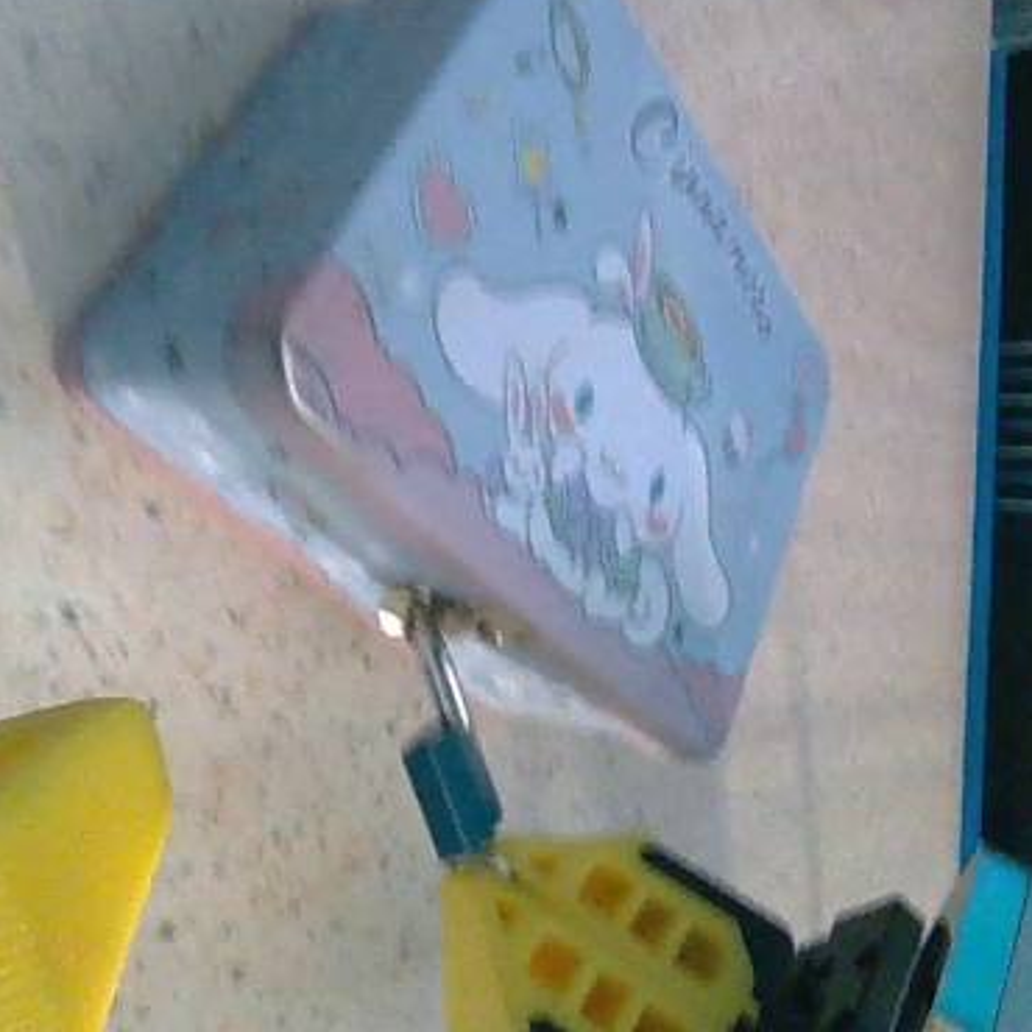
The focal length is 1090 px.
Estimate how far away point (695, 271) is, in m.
0.27
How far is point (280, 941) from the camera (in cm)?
25.5
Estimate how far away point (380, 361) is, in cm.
18.8
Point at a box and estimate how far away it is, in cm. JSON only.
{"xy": [461, 322], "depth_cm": 20.5}
